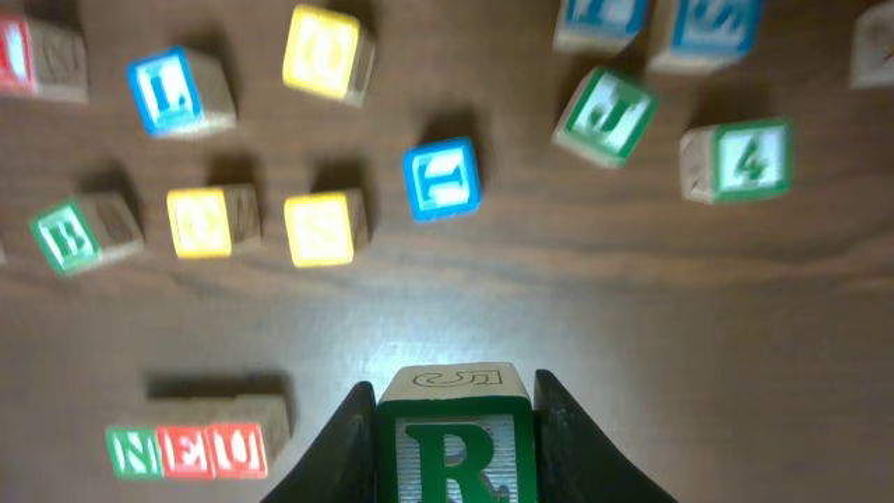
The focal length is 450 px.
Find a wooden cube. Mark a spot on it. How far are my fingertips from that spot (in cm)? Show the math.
Where the fingertips would meet: pixel (441, 415), depth: about 9.5 cm
Wooden cube: pixel (213, 211), depth: about 21.4 cm
Ahead = object depth - fingertip depth = 21.4 - 9.5 = 11.9 cm
Right of the fingertips: about -10.9 cm
Down from the fingertips: about -5.3 cm
Distance = sqrt(ahead^2 + right^2 + down^2) = sqrt(11.9^2 + (-10.9)^2 + (-5.3)^2) = 17.0 cm
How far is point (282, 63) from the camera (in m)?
0.23
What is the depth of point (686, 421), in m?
0.24
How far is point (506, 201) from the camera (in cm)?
22.9
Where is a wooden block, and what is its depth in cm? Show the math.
Location: (454, 414)
Edges: (379, 433), (532, 433)
Span in pixels = 532 - 379 = 153 px
Actual span: about 2.8 cm
Depth = focal length * actual span / span in pixels = 450 * 2.8 / 153 = 8.2 cm
